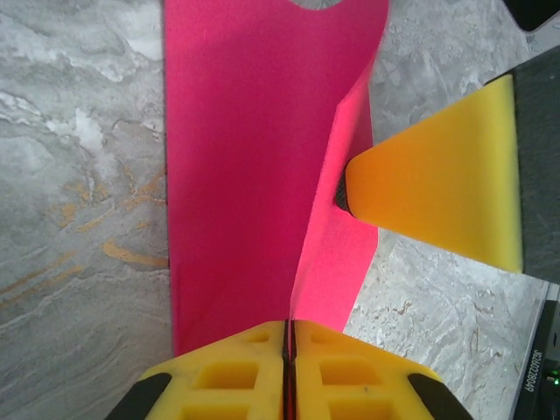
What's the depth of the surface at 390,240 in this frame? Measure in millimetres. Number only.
162
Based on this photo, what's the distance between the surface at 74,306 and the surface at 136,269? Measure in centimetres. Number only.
1.5
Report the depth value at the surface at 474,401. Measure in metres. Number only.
0.207
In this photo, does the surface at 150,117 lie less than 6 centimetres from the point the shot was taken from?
Nope.
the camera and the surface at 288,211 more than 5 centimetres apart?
Yep.
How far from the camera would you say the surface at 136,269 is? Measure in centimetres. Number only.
8.5
